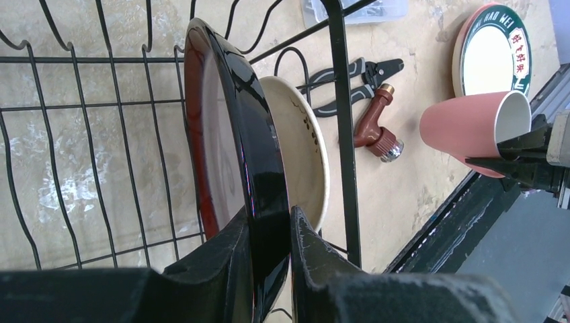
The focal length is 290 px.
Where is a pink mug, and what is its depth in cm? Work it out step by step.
Location: (472, 121)
Opposite edges: (457, 158), (491, 93)
Size in the image = √((491 − 457)² + (158 − 93)²) = 73 px
Physical size ≈ 8.6 cm
Depth = focal length × physical size / size in the image = 290 × 8.6 / 73 = 34.2 cm
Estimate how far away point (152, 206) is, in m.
0.290
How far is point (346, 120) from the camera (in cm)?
20.7
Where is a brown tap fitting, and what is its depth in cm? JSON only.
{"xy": [373, 137], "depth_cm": 38.5}
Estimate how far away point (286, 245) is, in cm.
12.0
